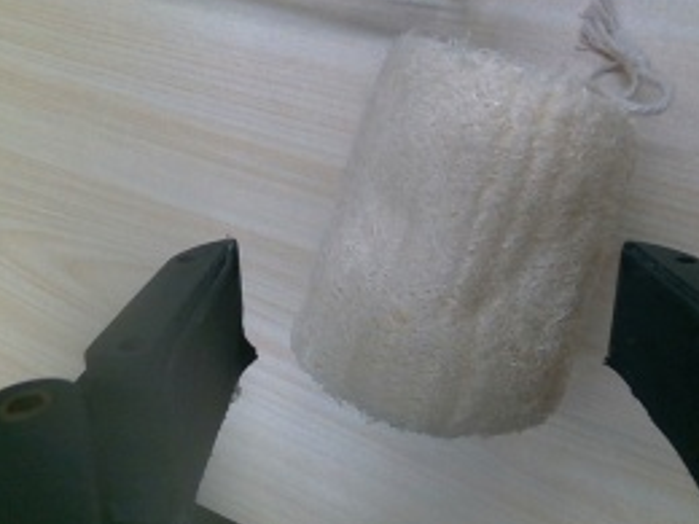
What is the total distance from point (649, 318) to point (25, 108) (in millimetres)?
228

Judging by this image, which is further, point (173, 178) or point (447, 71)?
point (173, 178)

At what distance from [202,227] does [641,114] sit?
0.464 feet

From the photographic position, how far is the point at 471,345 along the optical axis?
11.5 cm

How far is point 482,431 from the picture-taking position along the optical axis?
0.118m

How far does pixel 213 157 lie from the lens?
19.8cm

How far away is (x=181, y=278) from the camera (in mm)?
86

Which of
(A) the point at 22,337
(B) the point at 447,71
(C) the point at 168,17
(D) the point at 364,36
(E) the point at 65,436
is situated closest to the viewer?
(E) the point at 65,436

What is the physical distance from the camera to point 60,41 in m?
0.213

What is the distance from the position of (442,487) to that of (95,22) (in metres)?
0.198

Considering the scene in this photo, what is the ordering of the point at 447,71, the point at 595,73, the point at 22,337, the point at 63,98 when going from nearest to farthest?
the point at 447,71 < the point at 595,73 < the point at 63,98 < the point at 22,337

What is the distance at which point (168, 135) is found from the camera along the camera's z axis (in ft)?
0.667

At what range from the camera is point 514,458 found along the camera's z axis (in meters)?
0.178

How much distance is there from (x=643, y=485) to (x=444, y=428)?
0.290 ft

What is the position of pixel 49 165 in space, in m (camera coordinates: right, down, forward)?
(-0.114, -0.037, 0.225)

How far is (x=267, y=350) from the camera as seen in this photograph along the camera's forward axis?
20.4 cm

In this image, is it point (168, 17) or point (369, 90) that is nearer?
point (369, 90)

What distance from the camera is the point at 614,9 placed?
0.479 ft

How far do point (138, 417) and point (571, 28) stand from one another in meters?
0.142

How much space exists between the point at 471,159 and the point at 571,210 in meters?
0.022

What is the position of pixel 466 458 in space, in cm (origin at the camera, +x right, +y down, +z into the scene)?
(3.7, 6.2, 18.4)

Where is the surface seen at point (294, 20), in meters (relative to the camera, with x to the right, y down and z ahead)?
(-0.017, -0.075, 0.179)

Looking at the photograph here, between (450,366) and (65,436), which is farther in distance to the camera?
(450,366)
